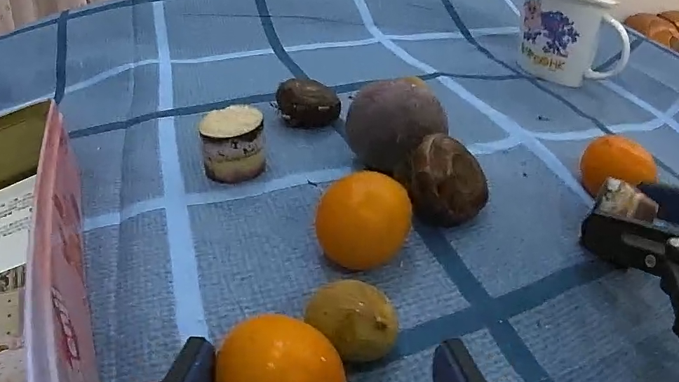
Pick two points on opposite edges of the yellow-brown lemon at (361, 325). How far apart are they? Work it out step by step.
Real size ~ 2.9 cm
Edge pixels: (323, 285), (388, 353)
Apparent size = sqrt((388 - 323)**2 + (353 - 285)**2) = 94 px
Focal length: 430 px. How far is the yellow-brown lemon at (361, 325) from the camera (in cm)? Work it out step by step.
Depth = focal length * real size / apparent size = 430 * 2.9 / 94 = 13.3 cm
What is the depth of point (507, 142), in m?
0.24
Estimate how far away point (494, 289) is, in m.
0.16
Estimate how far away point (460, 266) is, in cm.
17.0
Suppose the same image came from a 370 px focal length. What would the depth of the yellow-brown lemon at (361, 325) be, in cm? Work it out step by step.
Depth = focal length * real size / apparent size = 370 * 2.9 / 94 = 11.4 cm
